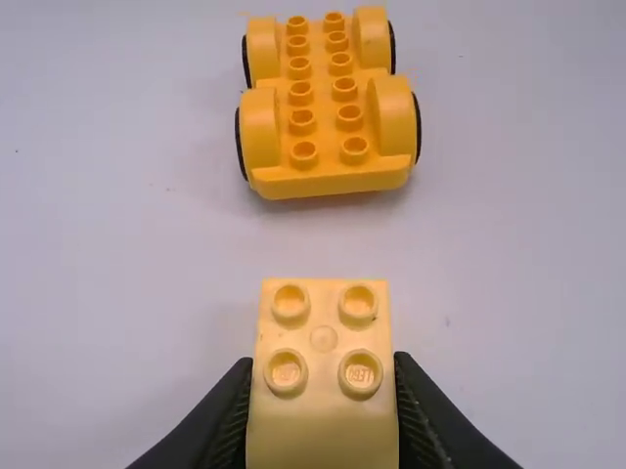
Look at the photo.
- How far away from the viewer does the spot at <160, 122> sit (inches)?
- Around 6.7 in.
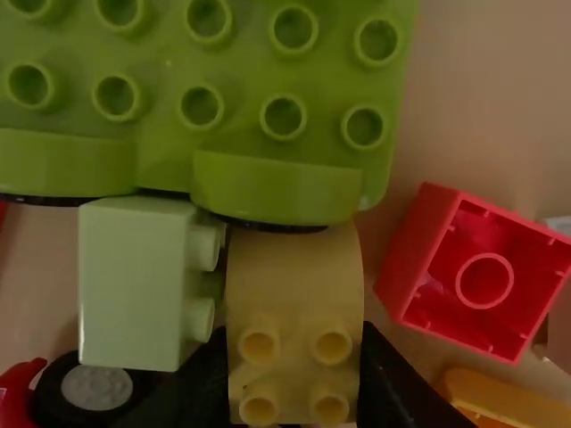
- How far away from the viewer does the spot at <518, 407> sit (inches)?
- Around 3.6 in.
